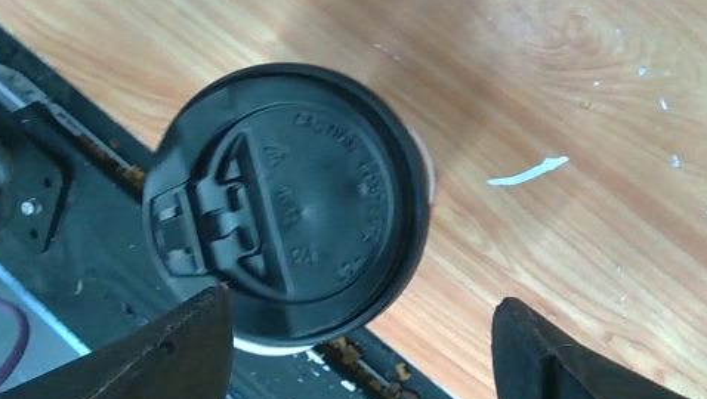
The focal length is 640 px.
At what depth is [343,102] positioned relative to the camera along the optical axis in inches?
7.29

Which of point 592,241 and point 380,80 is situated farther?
point 380,80

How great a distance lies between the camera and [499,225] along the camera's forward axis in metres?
0.265

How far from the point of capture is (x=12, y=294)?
17.31 inches

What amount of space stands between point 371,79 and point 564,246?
0.354 feet

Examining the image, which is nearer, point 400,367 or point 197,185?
point 197,185

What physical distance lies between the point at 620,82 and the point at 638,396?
0.174 m

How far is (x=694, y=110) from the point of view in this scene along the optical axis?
0.220 metres

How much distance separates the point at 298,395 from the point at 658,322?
0.191 m

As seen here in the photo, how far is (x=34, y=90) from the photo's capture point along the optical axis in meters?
0.414

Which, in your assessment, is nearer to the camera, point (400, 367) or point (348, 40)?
point (348, 40)

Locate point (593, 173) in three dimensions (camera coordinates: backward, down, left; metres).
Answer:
(-0.242, -0.010, -0.093)

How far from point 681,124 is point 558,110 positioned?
0.145 feet

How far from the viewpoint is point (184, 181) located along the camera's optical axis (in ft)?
0.639

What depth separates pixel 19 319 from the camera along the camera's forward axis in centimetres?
44.2

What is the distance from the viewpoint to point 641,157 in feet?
0.761

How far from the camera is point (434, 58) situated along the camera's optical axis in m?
0.262

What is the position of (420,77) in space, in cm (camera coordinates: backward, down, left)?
(-26.7, -5.1, -2.9)

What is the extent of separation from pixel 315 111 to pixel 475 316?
13.8cm

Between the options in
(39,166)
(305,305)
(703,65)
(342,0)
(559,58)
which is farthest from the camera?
(39,166)

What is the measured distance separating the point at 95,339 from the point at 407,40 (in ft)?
0.925

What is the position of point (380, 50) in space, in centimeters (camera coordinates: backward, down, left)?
(-27.3, -6.3, -1.2)

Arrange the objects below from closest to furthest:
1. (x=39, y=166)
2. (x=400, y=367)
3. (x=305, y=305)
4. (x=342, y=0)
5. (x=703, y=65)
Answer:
(x=305, y=305) < (x=703, y=65) < (x=342, y=0) < (x=400, y=367) < (x=39, y=166)
